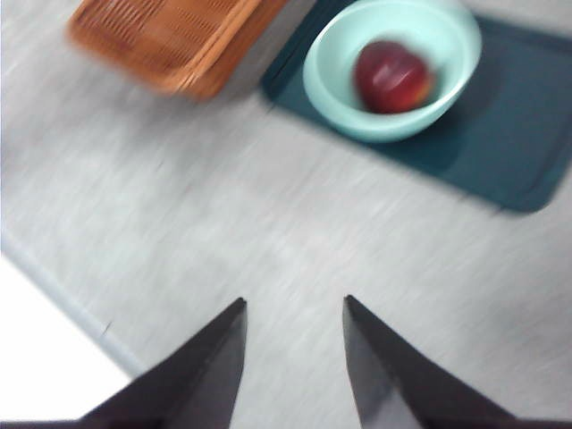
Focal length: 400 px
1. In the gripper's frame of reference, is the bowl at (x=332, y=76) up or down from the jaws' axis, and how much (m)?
up: 0.057 m
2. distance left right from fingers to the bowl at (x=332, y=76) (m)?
right: 0.031 m
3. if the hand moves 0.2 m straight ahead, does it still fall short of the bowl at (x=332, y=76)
yes
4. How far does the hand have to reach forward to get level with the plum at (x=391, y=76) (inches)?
8.1 in
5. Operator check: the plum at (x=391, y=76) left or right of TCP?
right
